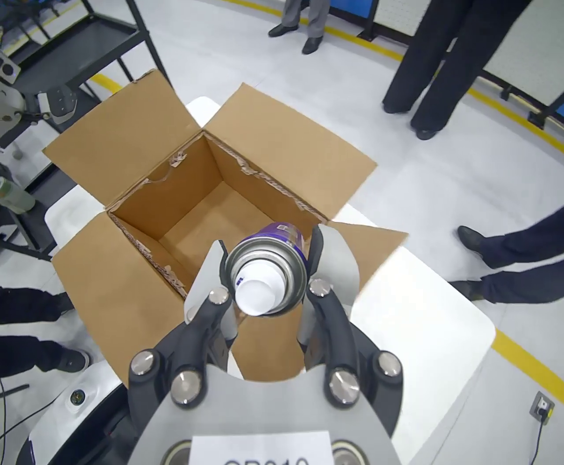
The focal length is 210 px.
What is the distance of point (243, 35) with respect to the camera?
1702mm

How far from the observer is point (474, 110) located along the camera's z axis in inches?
54.41

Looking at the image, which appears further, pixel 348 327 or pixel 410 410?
pixel 410 410

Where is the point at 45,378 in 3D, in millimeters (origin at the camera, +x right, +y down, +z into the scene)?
(-1025, 644, 866)

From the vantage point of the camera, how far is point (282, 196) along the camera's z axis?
0.364 metres

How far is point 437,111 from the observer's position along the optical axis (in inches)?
44.64

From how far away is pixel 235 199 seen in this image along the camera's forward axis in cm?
51.6

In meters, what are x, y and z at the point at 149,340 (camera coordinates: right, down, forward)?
(-0.164, 0.140, 0.277)

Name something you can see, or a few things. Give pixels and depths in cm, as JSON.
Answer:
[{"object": "spray can", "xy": [269, 264], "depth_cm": 9.1}]

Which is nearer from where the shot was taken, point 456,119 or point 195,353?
point 195,353

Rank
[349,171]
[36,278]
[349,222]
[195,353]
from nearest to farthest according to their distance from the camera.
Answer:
[195,353] → [349,171] → [349,222] → [36,278]

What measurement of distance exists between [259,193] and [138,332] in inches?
11.77

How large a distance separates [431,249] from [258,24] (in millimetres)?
2285

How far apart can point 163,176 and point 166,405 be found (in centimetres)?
40.3

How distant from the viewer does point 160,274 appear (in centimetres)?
31.1

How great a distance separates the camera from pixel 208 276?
0.323ft

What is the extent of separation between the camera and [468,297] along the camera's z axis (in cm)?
90.9

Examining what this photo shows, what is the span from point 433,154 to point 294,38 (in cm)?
147.6
